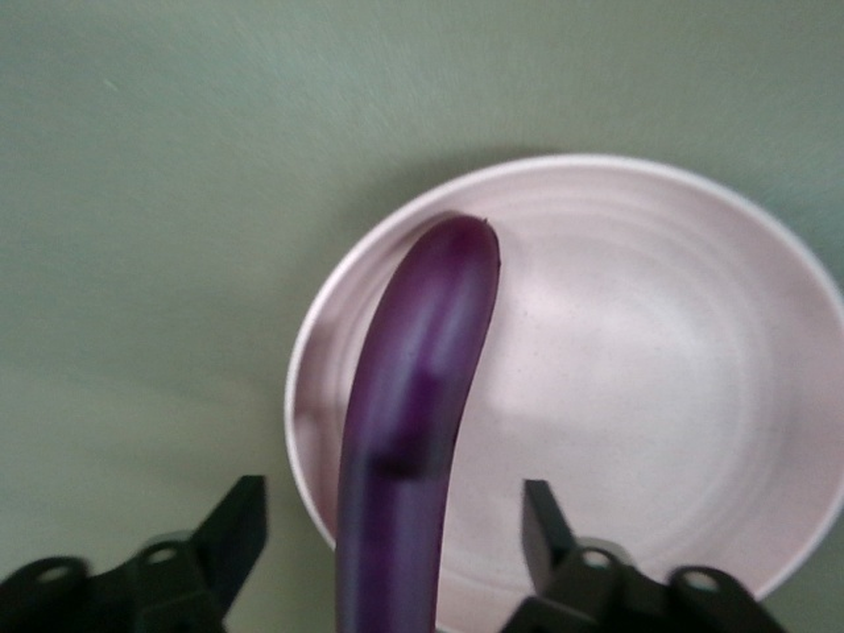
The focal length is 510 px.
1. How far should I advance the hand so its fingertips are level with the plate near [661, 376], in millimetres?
28
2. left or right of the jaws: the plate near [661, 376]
right
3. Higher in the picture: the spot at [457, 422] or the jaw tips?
the spot at [457, 422]
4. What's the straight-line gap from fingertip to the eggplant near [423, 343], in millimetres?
58
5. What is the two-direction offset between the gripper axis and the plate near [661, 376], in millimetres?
right by 97; up by 40
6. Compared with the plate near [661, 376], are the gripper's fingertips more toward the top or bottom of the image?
bottom
